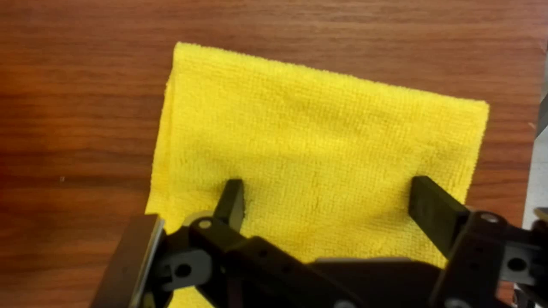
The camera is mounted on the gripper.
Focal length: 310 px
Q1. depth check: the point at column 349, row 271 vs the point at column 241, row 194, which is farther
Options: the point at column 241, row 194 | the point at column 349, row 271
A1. the point at column 241, row 194

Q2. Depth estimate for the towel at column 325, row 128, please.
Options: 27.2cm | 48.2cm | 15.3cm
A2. 15.3cm

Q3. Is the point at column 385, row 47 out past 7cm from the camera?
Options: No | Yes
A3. Yes

